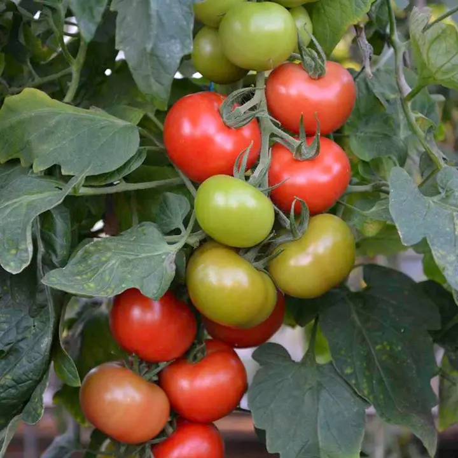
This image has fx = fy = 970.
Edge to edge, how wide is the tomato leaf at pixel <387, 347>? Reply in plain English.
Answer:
For the tomato leaf at pixel <387, 347>, the width is 9.1 cm.
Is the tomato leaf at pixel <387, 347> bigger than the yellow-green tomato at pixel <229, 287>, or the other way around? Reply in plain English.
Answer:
Going by longest dimension, the larger of the tomato leaf at pixel <387, 347> and the yellow-green tomato at pixel <229, 287> is the tomato leaf.
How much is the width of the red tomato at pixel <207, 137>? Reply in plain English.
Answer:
The breadth of the red tomato at pixel <207, 137> is about 7.1 cm.
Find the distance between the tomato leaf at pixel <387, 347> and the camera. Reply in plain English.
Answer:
The tomato leaf at pixel <387, 347> is at a depth of 79.6 cm.
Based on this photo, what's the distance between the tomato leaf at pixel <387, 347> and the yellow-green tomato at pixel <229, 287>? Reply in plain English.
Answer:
distance from the tomato leaf at pixel <387, 347> to the yellow-green tomato at pixel <229, 287> is roughly 18.5 cm
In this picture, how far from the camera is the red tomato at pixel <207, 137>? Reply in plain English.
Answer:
The z-distance from the camera to the red tomato at pixel <207, 137> is 69.3 cm.
